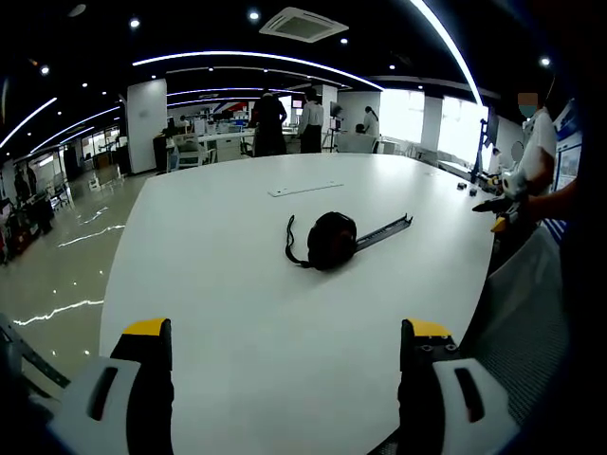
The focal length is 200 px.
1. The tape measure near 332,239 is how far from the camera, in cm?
29.8cm
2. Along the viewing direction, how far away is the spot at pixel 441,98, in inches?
136.1in
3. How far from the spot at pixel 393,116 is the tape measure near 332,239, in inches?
263.9in
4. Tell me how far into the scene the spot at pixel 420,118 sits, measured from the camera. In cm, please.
429.0cm
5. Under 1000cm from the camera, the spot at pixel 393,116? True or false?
true
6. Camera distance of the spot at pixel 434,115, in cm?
385.2cm
